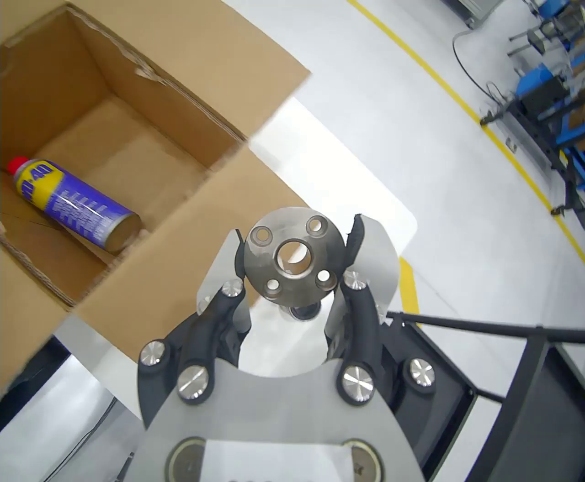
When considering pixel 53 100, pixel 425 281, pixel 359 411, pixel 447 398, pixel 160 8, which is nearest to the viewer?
pixel 359 411

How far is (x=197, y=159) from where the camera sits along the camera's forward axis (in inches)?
14.85

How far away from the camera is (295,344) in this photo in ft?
1.205

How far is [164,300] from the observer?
19.9 cm

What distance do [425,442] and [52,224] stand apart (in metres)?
1.018

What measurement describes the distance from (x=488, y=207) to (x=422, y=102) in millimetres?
910

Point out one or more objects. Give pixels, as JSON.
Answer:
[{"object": "metal flange", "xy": [293, 259]}]

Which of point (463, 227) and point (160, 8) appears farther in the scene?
point (463, 227)

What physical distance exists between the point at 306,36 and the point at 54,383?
6.958ft

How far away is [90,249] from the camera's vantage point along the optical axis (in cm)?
32.3

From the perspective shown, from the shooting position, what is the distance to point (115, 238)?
29.7 centimetres

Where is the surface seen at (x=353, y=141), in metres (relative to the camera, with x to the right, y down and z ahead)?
(0.428, -0.575, 1.321)

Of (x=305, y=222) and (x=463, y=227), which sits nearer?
(x=305, y=222)

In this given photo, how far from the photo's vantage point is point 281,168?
0.415 meters

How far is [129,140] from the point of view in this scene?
0.363 m

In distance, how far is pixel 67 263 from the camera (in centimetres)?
23.8

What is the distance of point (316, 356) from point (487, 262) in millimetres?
1614

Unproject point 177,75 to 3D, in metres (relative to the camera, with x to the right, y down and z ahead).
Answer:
(-0.119, -0.178, 0.233)
